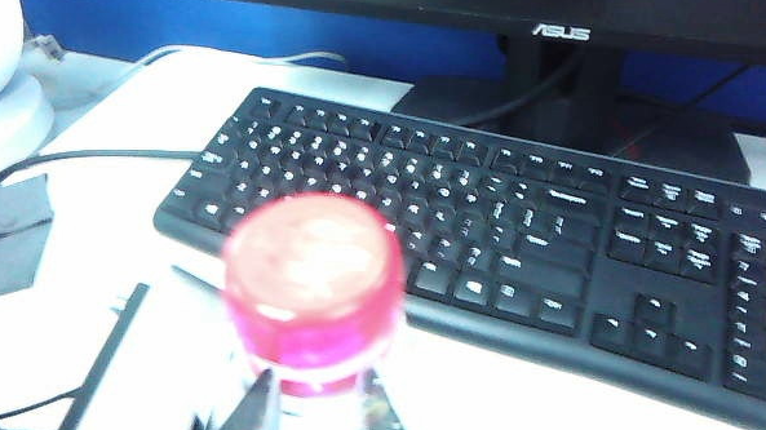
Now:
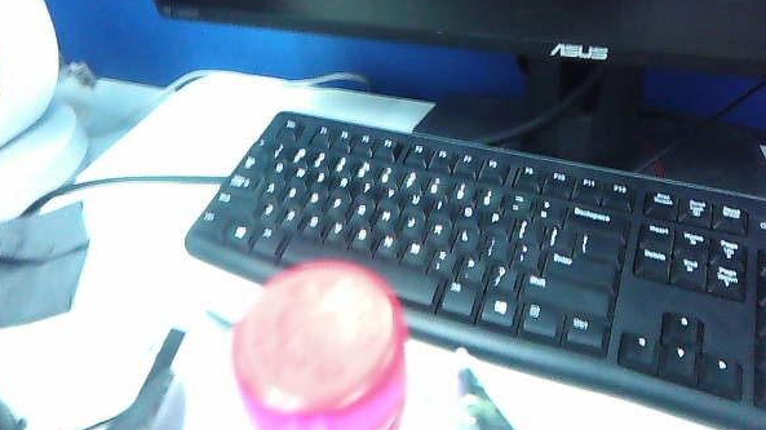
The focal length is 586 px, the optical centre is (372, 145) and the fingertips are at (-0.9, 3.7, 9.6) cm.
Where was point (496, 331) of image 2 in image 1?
[470, 310]
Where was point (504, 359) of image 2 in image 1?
[475, 338]
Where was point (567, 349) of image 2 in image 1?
[539, 328]
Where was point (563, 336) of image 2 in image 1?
[536, 315]
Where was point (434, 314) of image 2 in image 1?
[408, 293]
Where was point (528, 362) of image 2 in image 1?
[500, 341]
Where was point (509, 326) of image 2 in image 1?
[483, 305]
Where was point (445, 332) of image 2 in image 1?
[417, 310]
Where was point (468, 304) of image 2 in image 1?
[442, 283]
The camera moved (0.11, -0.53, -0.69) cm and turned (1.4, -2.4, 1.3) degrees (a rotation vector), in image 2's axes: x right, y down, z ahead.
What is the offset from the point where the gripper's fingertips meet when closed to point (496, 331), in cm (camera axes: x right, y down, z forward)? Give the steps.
Same point in image 1: (470, 310)
Lens distortion: small
Corrected for the turn = (470, 310) rotated by (-1.4, 2.4, -1.3) degrees = (500, 324)
Disparity in y = 324 - 331 = -7 px, too small to triangulate
Depth by eye: about 33.9 cm
Right of the camera = (x - centre x) * depth / focal length = (496 - 372) * 33.9 / 586 = 7.2 cm
Down from the camera = (y - centre y) * depth / focal length = (331 - 145) * 33.9 / 586 = 10.8 cm
Offset = (right, down, depth) - fingertips = (7.2, 10.8, 33.9) - (-0.9, 3.7, 9.6) = (8.1, 7.1, 24.3) cm
If I closed now, would that point be between the fingertips? no
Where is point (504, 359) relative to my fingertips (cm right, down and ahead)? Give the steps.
Same point in image 1: (475, 338)
Lens distortion: small
Corrected for the turn = (475, 338) rotated by (-1.4, 2.4, -1.3) degrees = (506, 353)
Disparity in y = 353 - 359 = -6 px, too small to triangulate
Depth by eye: about 33.6 cm
Right of the camera = (x - centre x) * depth / focal length = (504 - 372) * 33.6 / 586 = 7.6 cm
Down from the camera = (y - centre y) * depth / focal length = (359 - 145) * 33.6 / 586 = 12.3 cm
Offset = (right, down, depth) - fingertips = (7.6, 12.3, 33.6) - (-0.9, 3.7, 9.6) = (8.5, 8.6, 24.0) cm
If I closed now, would that point be between the fingertips? no
